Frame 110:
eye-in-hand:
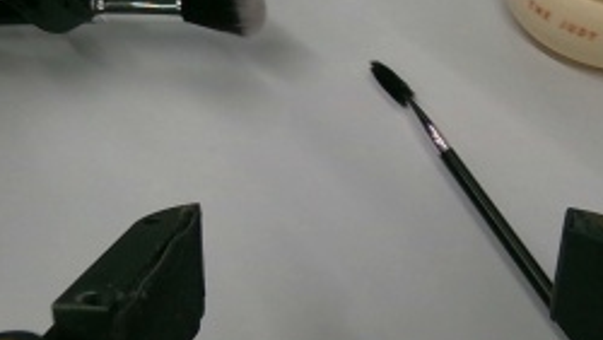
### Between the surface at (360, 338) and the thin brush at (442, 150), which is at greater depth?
The thin brush at (442, 150)

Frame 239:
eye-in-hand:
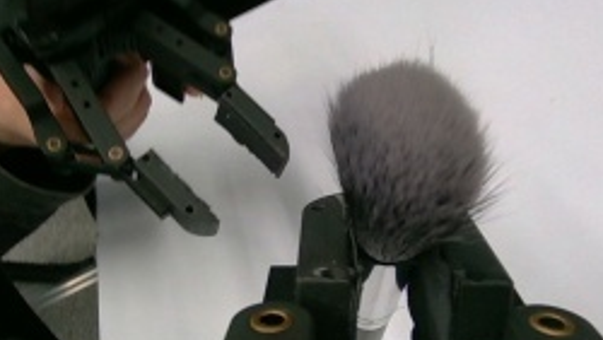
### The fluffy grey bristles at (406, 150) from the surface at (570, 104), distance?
~26.1 centimetres

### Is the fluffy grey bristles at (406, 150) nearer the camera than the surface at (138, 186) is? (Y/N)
Y

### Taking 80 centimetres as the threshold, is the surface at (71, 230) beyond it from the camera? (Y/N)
Y

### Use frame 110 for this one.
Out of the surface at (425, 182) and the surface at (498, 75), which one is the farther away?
The surface at (498, 75)

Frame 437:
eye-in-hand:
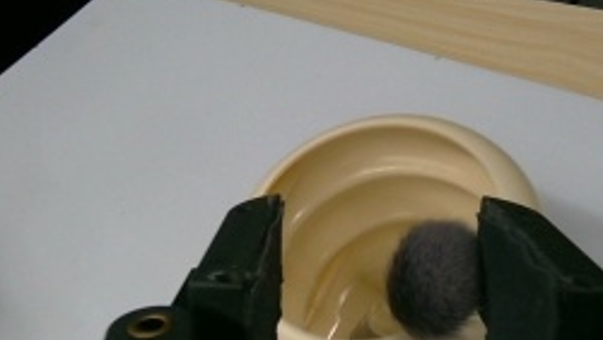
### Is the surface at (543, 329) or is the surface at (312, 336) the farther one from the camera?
The surface at (312, 336)

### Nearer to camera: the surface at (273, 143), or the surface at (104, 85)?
The surface at (273, 143)

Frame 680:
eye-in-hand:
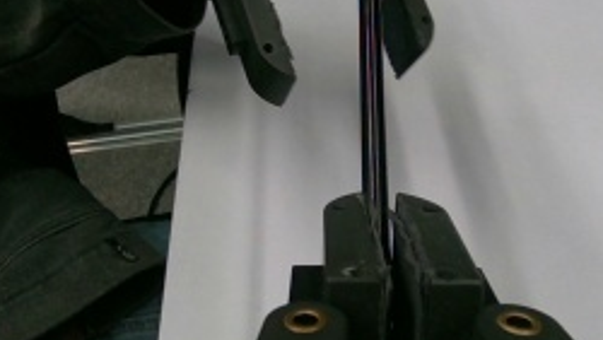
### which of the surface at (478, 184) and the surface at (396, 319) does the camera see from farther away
The surface at (478, 184)

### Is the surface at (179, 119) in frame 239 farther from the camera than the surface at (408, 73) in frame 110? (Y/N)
Y

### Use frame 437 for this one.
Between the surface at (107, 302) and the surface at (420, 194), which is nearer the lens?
The surface at (420, 194)

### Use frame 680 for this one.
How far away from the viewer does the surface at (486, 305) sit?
~7.2 centimetres

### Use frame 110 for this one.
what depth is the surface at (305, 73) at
~23.4 centimetres

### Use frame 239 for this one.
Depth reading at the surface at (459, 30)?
~38.4 centimetres

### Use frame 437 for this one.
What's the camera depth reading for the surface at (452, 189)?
~19.4 centimetres

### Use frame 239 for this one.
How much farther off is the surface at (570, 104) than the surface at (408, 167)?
~21.9 centimetres

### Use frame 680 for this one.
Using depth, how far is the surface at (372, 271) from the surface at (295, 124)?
~24.1 centimetres

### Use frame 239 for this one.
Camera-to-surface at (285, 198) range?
~33.3 centimetres

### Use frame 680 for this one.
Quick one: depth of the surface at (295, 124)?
~31.4 centimetres

